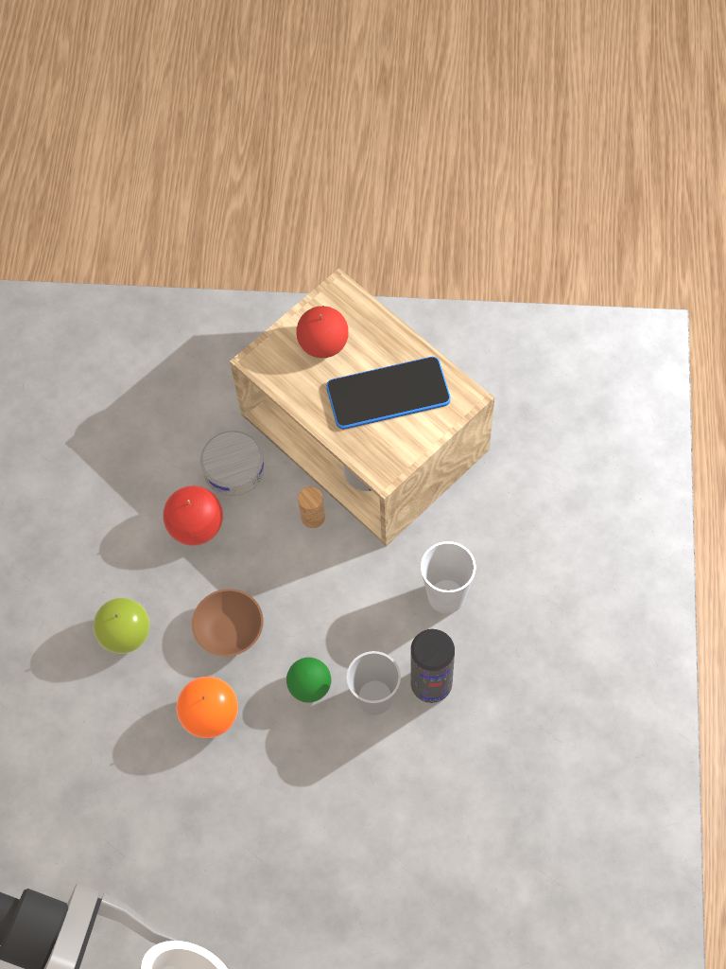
<question>i need the depth for the phone @ (388, 393)
a: 3 ft
b: 2 ft
c: 12 ft
d: 6 ft</question>
<answer>d</answer>
<question>What's the z-distance of the bowl @ (227, 623) from the camera?
a: 6 ft
b: 12 ft</question>
<answer>a</answer>
<question>Depth estimate for the can @ (432, 665), please.
a: 26 ft
b: 6 ft
c: 10 ft
d: 16 ft</question>
<answer>b</answer>
